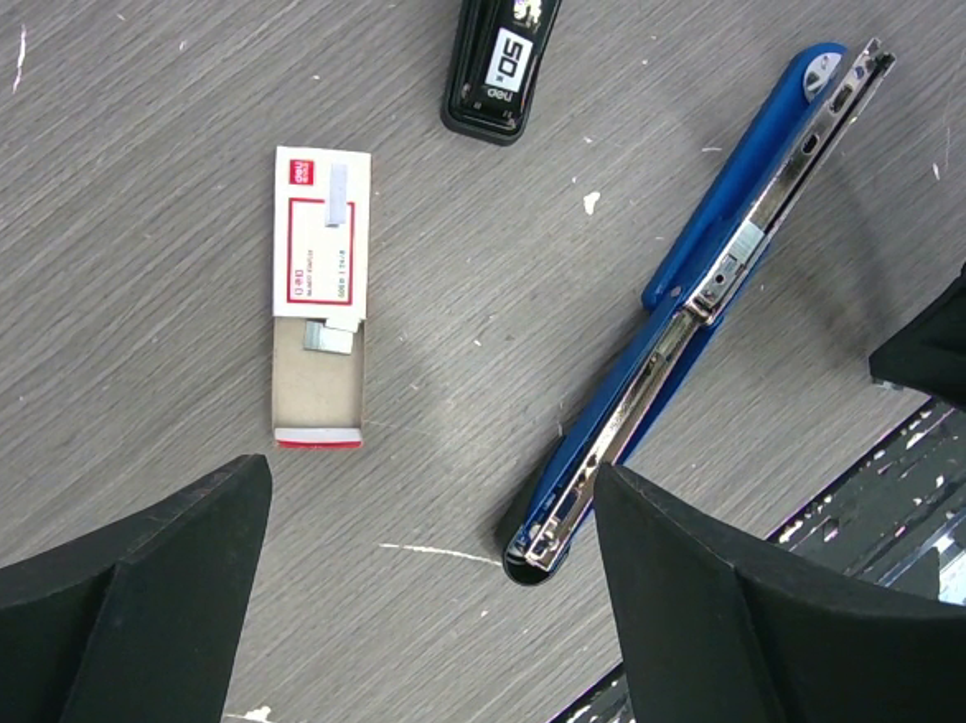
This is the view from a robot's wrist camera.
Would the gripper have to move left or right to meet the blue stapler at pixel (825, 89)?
Right, no doubt.
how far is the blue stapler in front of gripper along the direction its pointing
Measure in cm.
Looks like 20.6cm.
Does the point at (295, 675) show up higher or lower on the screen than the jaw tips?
In the 2D image, the point at (295, 675) appears lower than the jaw tips.
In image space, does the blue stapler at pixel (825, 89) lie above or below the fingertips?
The blue stapler at pixel (825, 89) appears above the fingertips in the camera image.
